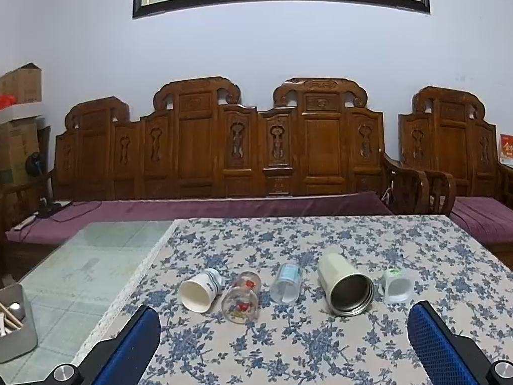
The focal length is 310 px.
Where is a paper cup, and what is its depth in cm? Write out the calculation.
Pixel: (200, 291)
Edge pixels: (193, 276), (210, 307)
Span in the image = sqrt((210 - 193)^2 + (307 - 276)^2) = 35 px
Physical span: about 6.9 cm
Depth = focal length * physical span / span in the image = 310 * 6.9 / 35 = 61.1 cm
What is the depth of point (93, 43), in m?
1.505
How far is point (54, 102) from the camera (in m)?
1.625
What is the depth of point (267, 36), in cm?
153.9
